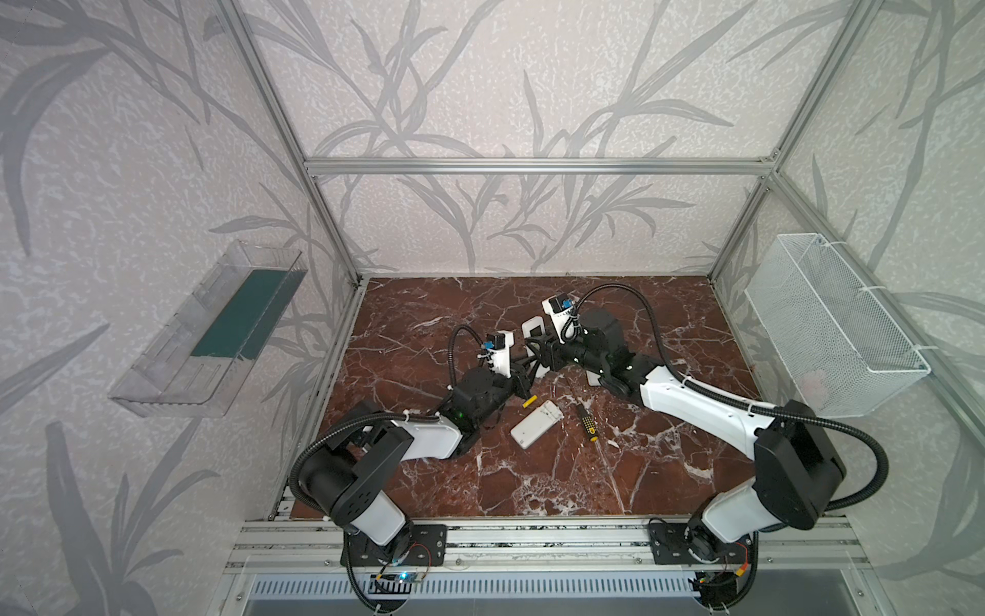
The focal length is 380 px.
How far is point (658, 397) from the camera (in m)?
0.586
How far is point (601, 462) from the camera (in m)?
0.869
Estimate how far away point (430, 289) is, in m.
1.218
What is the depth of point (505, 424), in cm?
92.7
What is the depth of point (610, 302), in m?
1.185
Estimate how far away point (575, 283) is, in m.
1.239
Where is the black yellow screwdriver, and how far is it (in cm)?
(590, 426), 89.7 cm
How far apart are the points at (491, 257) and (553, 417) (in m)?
0.565
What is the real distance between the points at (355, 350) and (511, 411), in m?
0.481
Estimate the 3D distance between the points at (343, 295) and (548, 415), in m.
0.780
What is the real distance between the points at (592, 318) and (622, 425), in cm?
39.9
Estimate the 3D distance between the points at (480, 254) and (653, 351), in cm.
61.0
